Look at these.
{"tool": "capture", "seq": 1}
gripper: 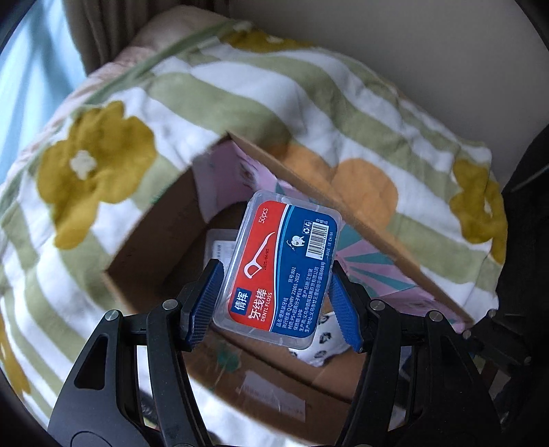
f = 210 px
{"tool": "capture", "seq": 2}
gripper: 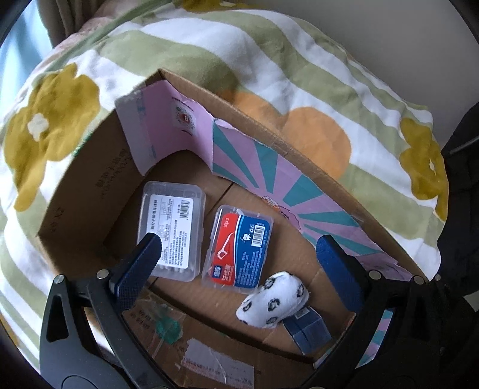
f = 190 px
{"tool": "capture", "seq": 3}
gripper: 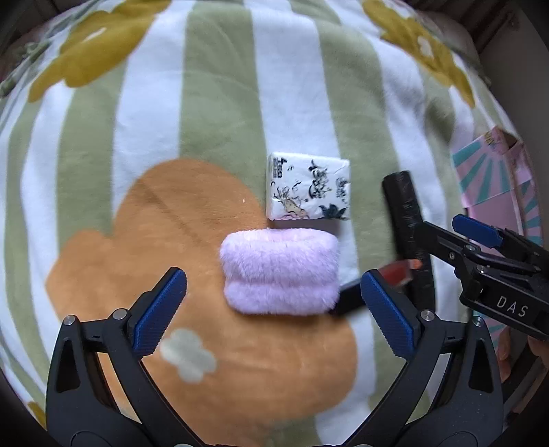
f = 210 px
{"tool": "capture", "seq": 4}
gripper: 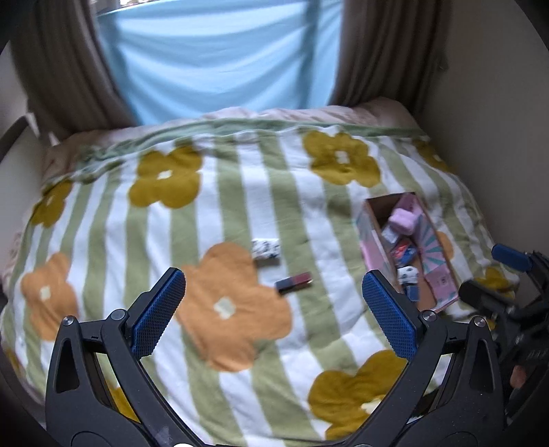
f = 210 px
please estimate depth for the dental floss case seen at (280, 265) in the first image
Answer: 10.1 cm
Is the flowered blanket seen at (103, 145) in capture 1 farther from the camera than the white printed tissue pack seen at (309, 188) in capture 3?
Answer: Yes
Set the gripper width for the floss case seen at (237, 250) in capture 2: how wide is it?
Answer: 5.3 cm
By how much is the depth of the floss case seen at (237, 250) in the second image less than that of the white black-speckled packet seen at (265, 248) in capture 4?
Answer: 32.1 cm
